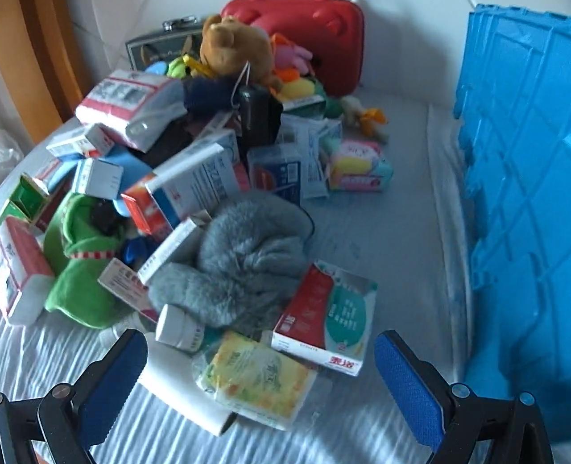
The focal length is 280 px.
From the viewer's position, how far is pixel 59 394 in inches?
2.03

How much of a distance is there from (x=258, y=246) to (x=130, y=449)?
212 mm

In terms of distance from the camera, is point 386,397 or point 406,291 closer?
point 386,397

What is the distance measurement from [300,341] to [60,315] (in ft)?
0.88

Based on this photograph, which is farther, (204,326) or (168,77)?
(168,77)

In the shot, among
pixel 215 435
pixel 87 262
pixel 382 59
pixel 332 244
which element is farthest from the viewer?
pixel 382 59

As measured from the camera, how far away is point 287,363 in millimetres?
173

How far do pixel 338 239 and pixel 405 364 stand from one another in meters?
0.21

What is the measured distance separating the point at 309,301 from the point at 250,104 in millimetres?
185

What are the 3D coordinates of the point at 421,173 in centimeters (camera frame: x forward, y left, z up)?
(37.8, -20.8, 9.1)

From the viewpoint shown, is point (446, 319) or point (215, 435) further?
point (446, 319)

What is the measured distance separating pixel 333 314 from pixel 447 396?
0.14 meters

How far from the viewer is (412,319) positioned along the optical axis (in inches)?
9.28

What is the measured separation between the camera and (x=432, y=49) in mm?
489

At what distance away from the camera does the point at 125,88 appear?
0.739ft

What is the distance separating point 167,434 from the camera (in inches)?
6.48

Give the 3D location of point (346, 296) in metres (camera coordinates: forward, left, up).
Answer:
(0.218, -0.050, -0.052)

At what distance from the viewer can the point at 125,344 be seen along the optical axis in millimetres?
85

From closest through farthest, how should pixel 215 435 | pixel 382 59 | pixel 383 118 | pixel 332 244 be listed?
pixel 215 435
pixel 332 244
pixel 383 118
pixel 382 59

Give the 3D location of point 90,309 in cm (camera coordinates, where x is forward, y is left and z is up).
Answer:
(20.0, 17.9, -6.9)

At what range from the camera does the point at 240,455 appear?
160 mm

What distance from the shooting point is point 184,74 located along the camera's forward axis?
0.956ft

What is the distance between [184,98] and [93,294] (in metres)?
0.23
